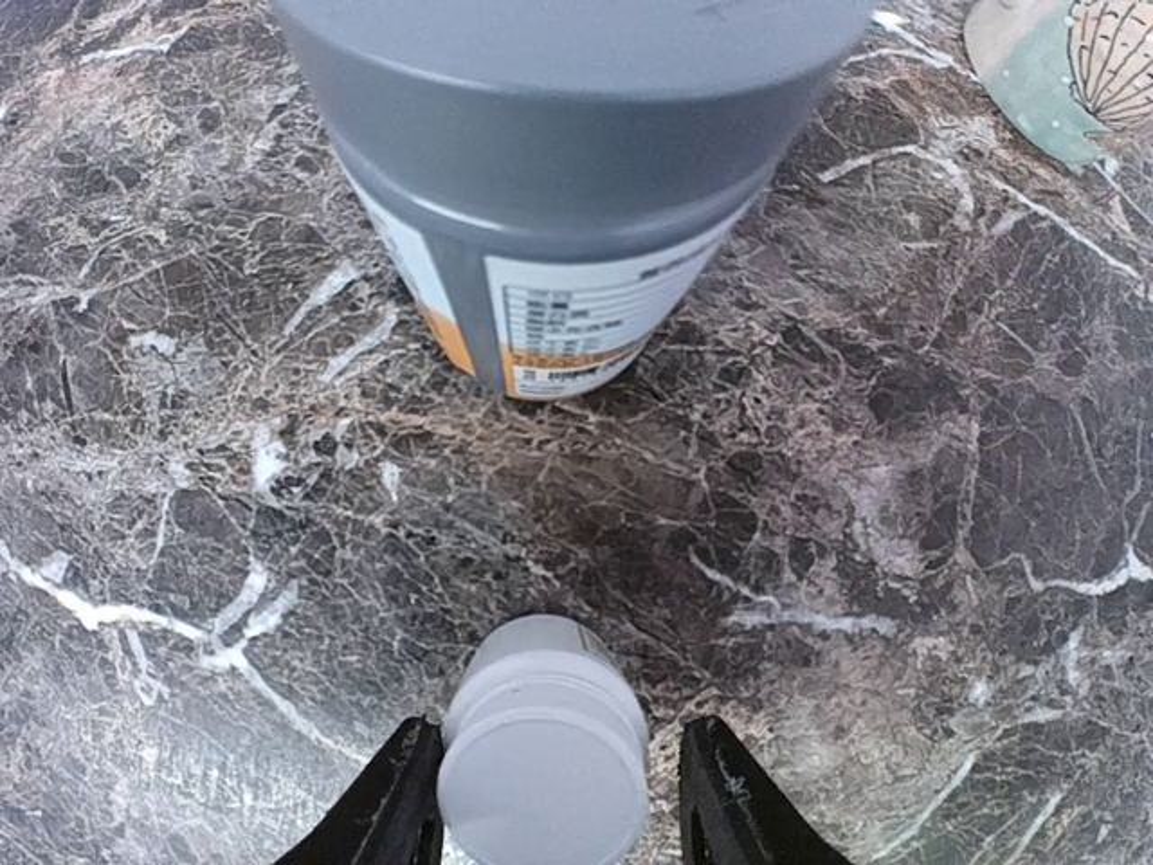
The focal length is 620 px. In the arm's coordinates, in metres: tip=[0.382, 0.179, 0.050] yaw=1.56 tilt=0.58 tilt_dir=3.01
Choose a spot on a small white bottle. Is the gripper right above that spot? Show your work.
Small white bottle: at (546, 730)
Going straight down, the gripper lands at: (561, 747)
Gap right in the picture ≈ -0.004 m
Gap up in the picture ≈ 0.011 m
Picture right, in the arm's axes = (cos(yaw), sin(yaw)) = (cos(1.56), sin(1.56)) = (0.011, 1.000)
Picture up, in the arm's axes = (-sin(yaw), cos(yaw)) = (-1.000, 0.011)
Move = gap right × picture right + gap up × picture up = -0.004 × (0.011, 1.000) + 0.011 × (-1.000, 0.011) = (-0.011, -0.004) m
New position = tip + move = (0.382, 0.179) + (-0.011, -0.004) = (0.371, 0.175) m
Length of the move = √((-0.011)² + (-0.004)²) = 0.012 m
Lined up (within 0.02 m)? 0.012 < 0.02, so yes
